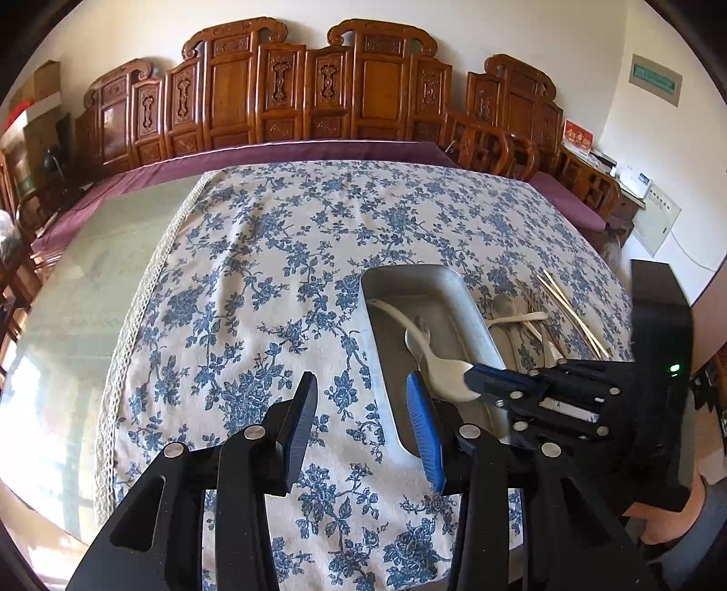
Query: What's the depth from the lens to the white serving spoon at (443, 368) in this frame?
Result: 27.5 cm
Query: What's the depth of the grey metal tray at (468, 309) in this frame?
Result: 30.3 cm
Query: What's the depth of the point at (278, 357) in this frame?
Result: 28.8 cm
